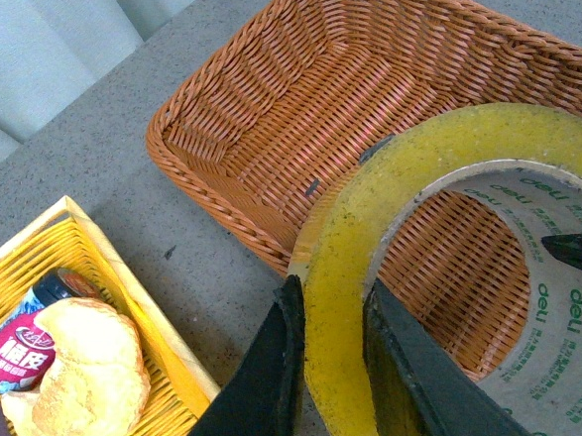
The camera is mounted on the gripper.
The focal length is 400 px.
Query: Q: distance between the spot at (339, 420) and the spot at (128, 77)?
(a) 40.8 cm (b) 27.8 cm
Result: (a) 40.8 cm
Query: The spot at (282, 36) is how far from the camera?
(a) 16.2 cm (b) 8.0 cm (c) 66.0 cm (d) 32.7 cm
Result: (d) 32.7 cm
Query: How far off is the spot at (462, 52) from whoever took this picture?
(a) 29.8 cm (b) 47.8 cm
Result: (a) 29.8 cm
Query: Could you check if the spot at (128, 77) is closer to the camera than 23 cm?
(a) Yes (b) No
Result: (b) No
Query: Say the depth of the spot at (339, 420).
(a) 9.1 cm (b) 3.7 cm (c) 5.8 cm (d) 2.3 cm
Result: (a) 9.1 cm
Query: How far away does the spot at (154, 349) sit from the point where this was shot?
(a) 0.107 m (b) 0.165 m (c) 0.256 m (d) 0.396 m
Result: (c) 0.256 m
